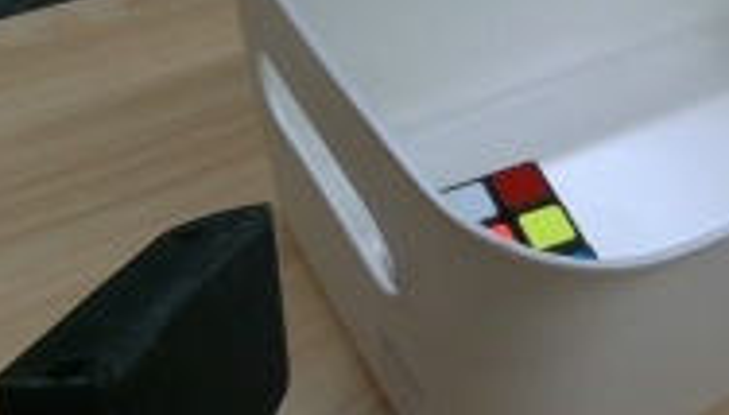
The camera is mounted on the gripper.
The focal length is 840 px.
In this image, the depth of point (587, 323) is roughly 16 cm.
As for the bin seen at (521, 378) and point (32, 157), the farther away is point (32, 157).
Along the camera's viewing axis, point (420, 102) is 36 cm out.
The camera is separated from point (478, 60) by 35 cm.
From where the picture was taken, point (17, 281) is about 33 cm away.
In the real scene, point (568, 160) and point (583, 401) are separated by 17 cm, point to point.
